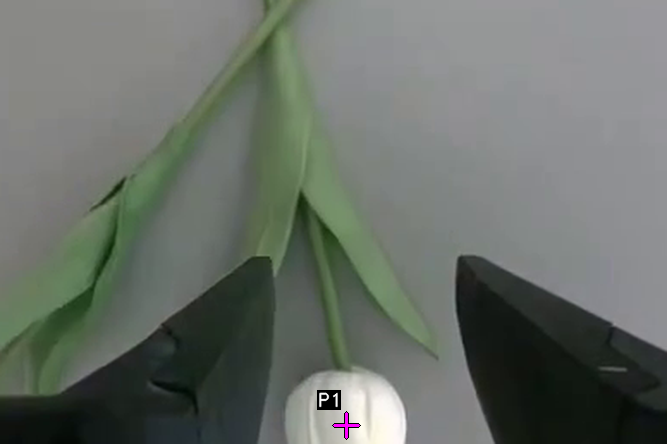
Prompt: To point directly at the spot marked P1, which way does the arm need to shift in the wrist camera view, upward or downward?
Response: down

